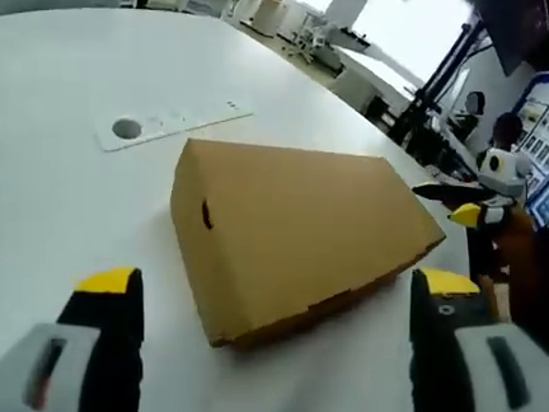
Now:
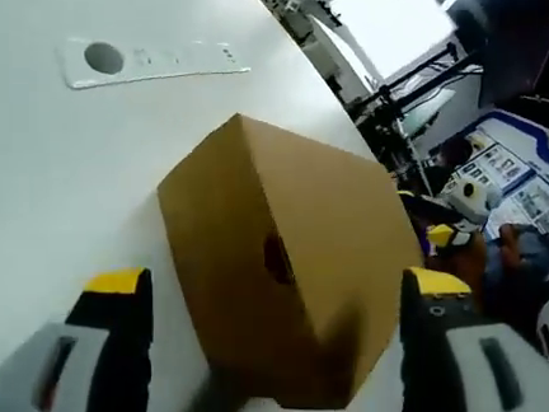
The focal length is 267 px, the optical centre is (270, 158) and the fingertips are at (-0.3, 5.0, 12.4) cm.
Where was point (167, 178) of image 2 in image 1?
[172, 195]
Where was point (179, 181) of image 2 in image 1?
[175, 194]
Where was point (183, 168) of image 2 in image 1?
[176, 185]
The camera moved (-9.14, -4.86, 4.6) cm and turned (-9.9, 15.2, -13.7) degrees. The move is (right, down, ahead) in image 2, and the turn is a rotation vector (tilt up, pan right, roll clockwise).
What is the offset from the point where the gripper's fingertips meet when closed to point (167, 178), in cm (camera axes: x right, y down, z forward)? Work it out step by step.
Same point in image 1: (172, 195)
Lens distortion: small
With the camera's turn undone = (172, 195) rotated by (9.9, -15.2, 13.7) degrees = (80, 114)
Parallax in x = 80 - 167 = -87 px
Pixels from centre = 80 - 270 = -190 px
Depth = (focal length · move right - pixels from centre · move ahead) / parallax = (267 · (-9.14) - (-190) · 4.6) / (-87) = (-2440.38 - (-874)) / (-87) = -1566.38 / (-87) = 18.0 cm
Right of the camera ≈ -7.4 cm
Down from the camera ≈ 1.5 cm
From the fingertips = (right, down, depth) - fingertips = (-7.4, 1.5, 18.0) - (-0.3, 5.0, 12.4) = (-7.1, -3.5, 5.6) cm
Between the fingers? no
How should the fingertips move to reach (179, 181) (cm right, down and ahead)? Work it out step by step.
Same point in image 1: (175, 194)
Lens distortion: small
With the camera's turn undone = (175, 194) rotated by (9.9, -15.2, 13.7) degrees = (84, 113)
Parallax in x = 84 - 179 = -95 px
Pixels from centre = 84 - 270 = -186 px
Depth = (focal length · move right - pixels from centre · move ahead) / parallax = (267 · (-9.14) - (-186) · 4.6) / (-95) = (-2440.38 - (-855.6)) / (-95) = -1584.78 / (-95) = 16.7 cm
Right of the camera ≈ -5.9 cm
Down from the camera ≈ 1.5 cm
From the fingertips = (right, down, depth) - fingertips = (-5.9, 1.5, 16.7) - (-0.3, 5.0, 12.4) = (-5.6, -3.5, 4.3) cm
Between the fingers? no
